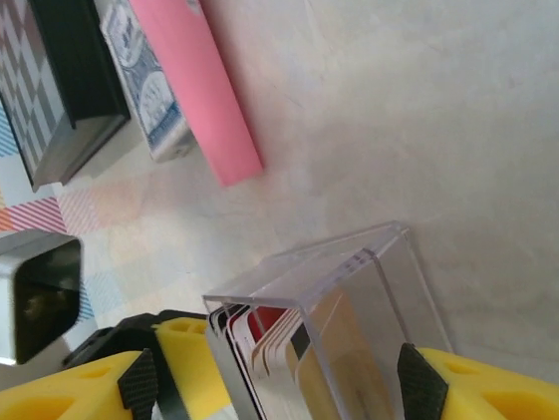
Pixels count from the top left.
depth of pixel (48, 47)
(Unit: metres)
0.268
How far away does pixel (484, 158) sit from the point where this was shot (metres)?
0.107
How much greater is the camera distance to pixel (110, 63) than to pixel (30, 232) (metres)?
0.128
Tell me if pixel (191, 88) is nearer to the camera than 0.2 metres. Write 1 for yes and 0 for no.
1
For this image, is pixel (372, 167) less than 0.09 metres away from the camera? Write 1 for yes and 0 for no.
0
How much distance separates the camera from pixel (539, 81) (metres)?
0.093
